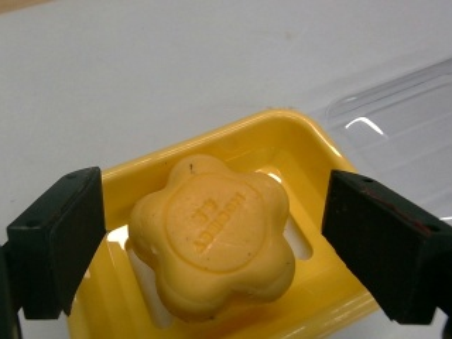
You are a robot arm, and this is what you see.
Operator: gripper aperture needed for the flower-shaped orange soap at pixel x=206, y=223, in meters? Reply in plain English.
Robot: The estimated width of the flower-shaped orange soap at pixel x=206, y=223 is 0.059 meters.
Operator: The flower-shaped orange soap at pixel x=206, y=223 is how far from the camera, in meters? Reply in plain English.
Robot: Along the camera's viewing axis, the flower-shaped orange soap at pixel x=206, y=223 is 0.110 meters out.
